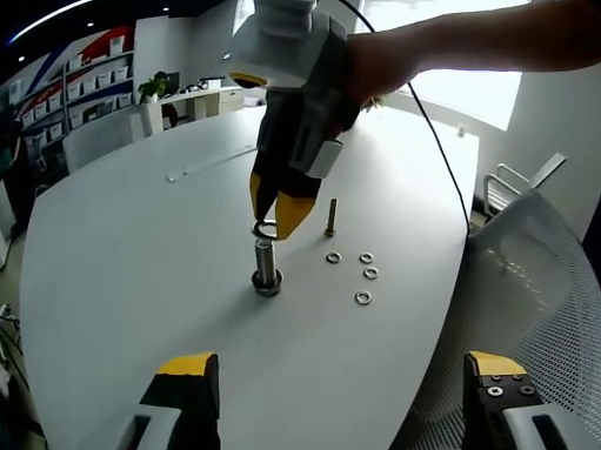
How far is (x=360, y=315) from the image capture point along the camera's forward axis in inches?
10.13

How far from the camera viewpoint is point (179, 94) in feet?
8.631

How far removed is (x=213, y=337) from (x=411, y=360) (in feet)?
0.675

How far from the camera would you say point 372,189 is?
51.8cm

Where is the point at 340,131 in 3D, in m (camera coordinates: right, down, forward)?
(0.029, -0.074, 0.182)

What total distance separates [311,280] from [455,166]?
0.763m

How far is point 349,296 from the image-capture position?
27.9 cm

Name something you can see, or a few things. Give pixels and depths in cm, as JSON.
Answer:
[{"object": "large bolt", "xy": [265, 277], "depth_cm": 26.4}]

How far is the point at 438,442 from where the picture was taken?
127mm

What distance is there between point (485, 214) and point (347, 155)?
1235mm

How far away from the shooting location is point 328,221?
0.368 m

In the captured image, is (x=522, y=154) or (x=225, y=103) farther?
(x=225, y=103)

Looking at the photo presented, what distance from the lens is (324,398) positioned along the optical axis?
0.180 m

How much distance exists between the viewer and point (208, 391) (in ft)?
0.242

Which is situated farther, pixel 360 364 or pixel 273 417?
pixel 360 364

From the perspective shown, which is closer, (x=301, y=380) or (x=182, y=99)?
(x=301, y=380)

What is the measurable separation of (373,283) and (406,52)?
10.27 inches

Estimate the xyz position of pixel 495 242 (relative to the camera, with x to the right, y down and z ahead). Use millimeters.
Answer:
(319, 21, 318)
